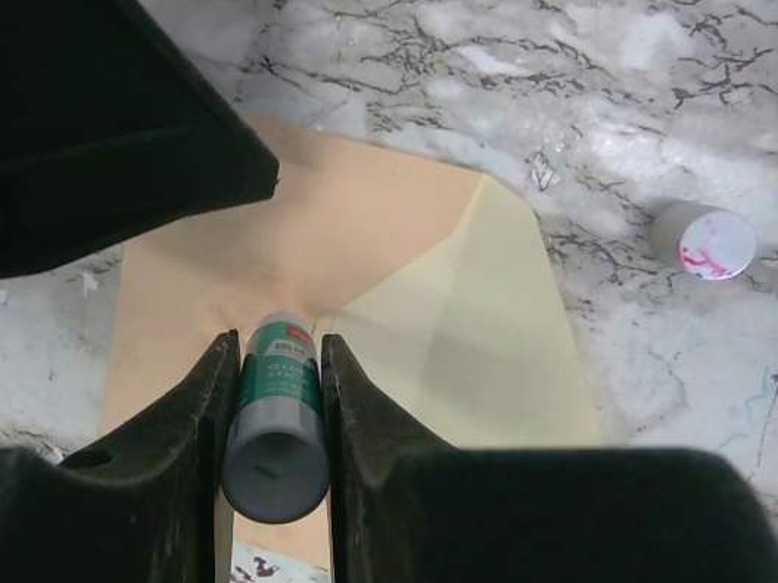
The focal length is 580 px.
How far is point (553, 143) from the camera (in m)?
0.17
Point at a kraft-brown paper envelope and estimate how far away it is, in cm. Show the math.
Location: (410, 255)
Endpoints: (123, 272), (557, 292)
Apparent size = sqrt((557 - 123)^2 + (292 - 272)^2) = 434 px
Actual size ≈ 15.0 cm
Depth = focal length * actual size / apparent size = 580 * 15.0 / 434 = 20.0 cm
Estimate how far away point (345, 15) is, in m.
0.18
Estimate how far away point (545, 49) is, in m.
0.17
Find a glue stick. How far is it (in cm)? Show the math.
Location: (274, 471)
Endpoints: (235, 418), (320, 418)
Apparent size = 320 - 235 = 85 px
Actual size ≈ 1.6 cm
Depth = focal length * actual size / apparent size = 580 * 1.6 / 85 = 10.9 cm
